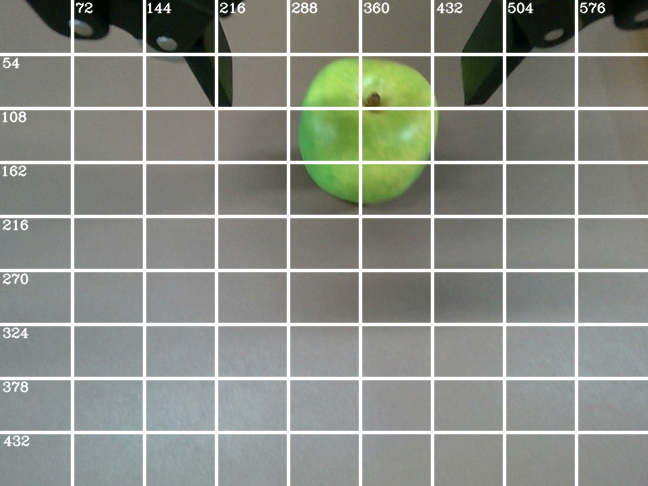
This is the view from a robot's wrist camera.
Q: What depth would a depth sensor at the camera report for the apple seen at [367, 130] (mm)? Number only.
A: 195
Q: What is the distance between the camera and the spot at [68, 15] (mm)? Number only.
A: 91
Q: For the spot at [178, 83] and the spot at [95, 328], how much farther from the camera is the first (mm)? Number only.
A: 48
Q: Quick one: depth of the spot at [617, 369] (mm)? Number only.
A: 237
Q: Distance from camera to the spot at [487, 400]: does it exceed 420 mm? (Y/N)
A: N
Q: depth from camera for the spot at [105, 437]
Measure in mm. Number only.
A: 213
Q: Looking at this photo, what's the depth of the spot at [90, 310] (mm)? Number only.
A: 231
